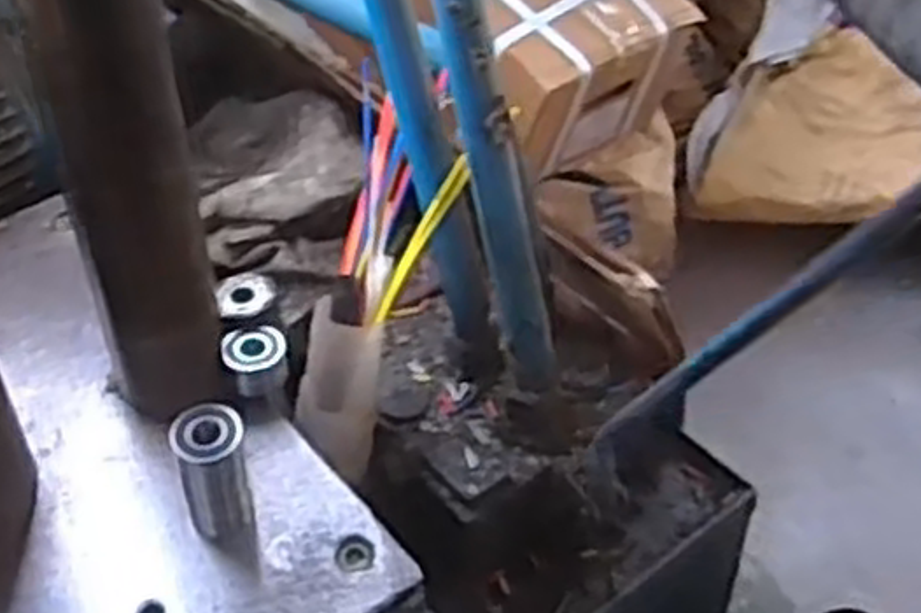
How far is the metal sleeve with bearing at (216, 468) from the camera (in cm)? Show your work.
Endpoints: (205, 404), (221, 549)
Actual size ≈ 7.2 cm
Size in pixels = √((221 - 205)² + (549 - 404)²) = 146 px
Focal length ≈ 1220 px
Depth = focal length · actual size / size in pixels = 1220 · 7.2 / 146 = 60.2 cm
